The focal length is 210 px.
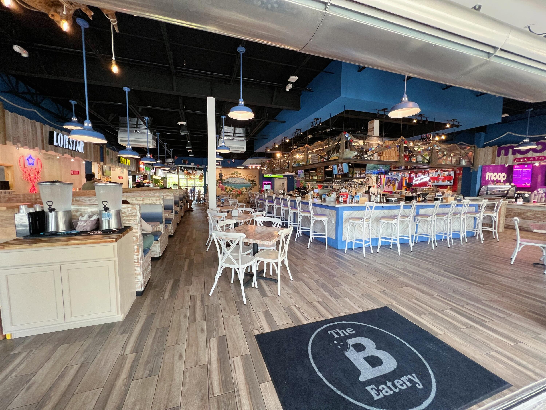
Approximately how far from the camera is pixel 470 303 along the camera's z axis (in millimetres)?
2836

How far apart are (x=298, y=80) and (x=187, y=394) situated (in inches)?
263

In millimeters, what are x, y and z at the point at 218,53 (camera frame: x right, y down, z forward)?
(-1229, -3439, 4727)

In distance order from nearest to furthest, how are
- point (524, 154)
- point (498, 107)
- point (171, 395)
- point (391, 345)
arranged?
1. point (171, 395)
2. point (391, 345)
3. point (498, 107)
4. point (524, 154)

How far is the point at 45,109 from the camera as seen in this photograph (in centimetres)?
665

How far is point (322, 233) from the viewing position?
5727 mm

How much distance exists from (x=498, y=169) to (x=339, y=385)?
40.6 feet

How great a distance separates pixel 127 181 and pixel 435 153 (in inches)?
651

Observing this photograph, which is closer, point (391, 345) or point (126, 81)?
point (391, 345)

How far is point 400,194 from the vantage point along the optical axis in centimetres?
923

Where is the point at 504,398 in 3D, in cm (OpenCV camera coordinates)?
(171, 143, 154)

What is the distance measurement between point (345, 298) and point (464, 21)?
3.39 metres

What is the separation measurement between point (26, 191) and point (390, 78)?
1025cm

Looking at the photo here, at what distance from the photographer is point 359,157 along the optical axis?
275 inches

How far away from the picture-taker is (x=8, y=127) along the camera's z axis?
4.89 meters

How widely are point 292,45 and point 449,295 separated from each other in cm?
389

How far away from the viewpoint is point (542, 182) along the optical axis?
8.04m

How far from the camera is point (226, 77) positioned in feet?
18.6

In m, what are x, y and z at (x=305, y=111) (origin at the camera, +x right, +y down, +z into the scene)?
(0.98, -2.80, 6.28)

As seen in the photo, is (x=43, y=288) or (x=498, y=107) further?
(x=498, y=107)

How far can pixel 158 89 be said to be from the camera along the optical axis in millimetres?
5281

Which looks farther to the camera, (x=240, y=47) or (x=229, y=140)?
(x=229, y=140)

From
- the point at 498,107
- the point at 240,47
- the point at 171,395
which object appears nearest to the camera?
the point at 171,395
